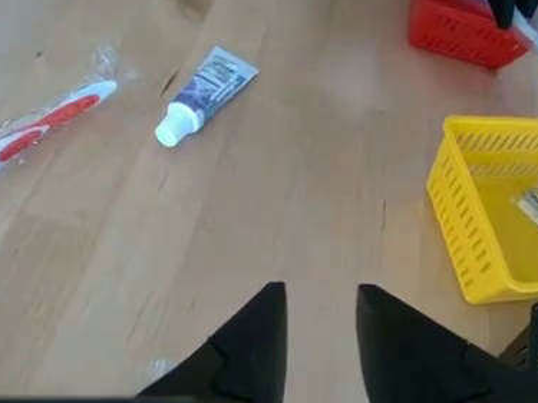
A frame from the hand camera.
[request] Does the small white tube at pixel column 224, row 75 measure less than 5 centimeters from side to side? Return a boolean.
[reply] true
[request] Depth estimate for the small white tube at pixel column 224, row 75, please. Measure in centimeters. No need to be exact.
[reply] 33 centimeters from the camera.
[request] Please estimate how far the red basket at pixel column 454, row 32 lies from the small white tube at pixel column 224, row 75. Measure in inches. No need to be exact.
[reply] Just about 8 inches.
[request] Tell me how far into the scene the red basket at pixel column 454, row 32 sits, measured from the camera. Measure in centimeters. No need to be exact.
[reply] Somewhere near 38 centimeters.
